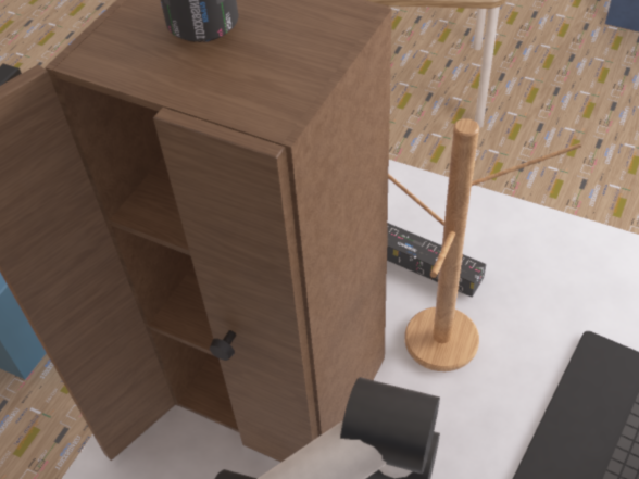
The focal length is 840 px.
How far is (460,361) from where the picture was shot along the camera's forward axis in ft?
3.911

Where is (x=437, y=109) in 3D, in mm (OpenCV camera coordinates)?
(372, -411, 2650)

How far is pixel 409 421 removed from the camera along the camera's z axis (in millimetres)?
761

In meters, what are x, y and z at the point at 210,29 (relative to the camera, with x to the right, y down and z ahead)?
(-0.094, -0.180, 0.728)

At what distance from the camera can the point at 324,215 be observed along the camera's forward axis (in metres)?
0.774

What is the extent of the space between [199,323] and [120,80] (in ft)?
1.286

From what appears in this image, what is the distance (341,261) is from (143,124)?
0.819ft

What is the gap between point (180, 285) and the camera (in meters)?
1.066

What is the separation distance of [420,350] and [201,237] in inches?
20.41

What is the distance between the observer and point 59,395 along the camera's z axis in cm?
205.8

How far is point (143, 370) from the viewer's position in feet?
3.541

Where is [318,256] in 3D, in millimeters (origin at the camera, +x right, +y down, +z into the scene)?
(0, 17, 798)

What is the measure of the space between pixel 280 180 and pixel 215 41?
6.23 inches

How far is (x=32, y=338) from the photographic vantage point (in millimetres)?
2060

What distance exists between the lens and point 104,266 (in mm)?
917

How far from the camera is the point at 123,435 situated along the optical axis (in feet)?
3.683
